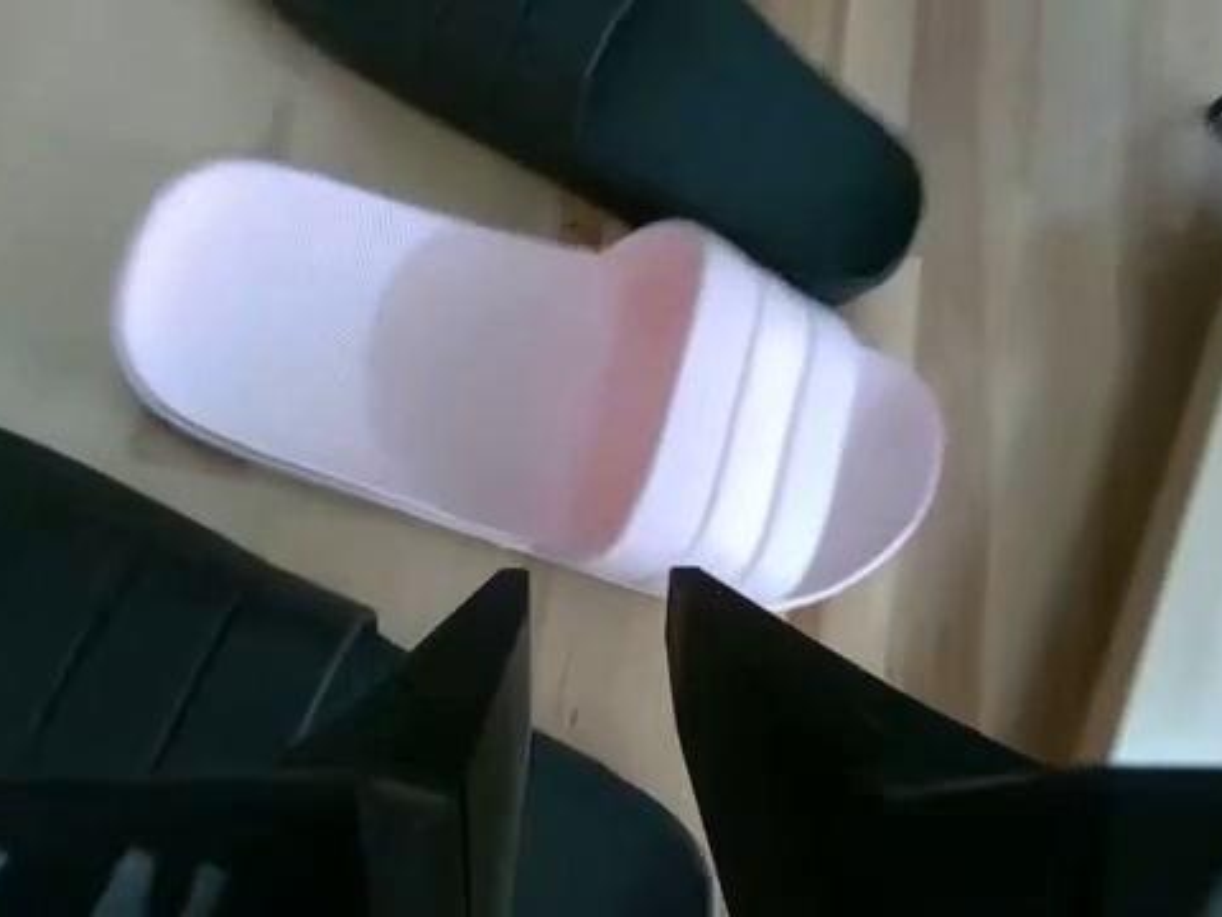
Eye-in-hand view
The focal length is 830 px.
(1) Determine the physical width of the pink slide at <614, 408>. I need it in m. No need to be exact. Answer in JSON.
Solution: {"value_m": 0.09}
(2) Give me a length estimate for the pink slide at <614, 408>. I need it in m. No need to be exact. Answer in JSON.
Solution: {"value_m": 0.24}
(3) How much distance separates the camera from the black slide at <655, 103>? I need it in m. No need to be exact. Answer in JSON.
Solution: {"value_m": 0.25}
